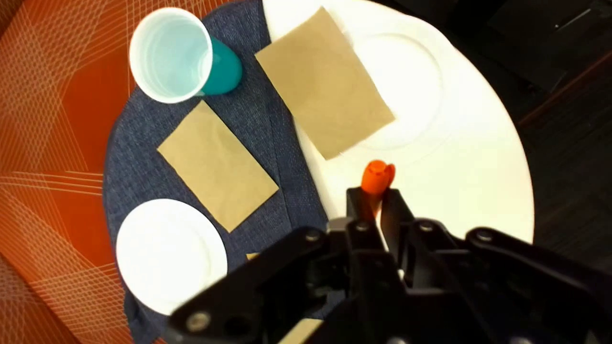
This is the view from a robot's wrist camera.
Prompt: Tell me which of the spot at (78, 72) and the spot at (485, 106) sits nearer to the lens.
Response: spot at (485, 106)

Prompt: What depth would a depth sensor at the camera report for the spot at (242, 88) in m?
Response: 0.475

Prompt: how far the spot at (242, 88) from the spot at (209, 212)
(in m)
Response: 0.186

